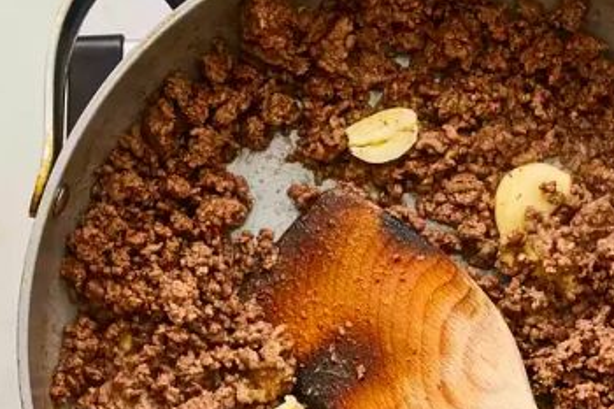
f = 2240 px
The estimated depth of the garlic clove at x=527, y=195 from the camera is 0.773 m.
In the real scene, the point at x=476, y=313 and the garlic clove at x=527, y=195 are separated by 0.049 m, point to point.
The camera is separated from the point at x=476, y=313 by 0.755 m.
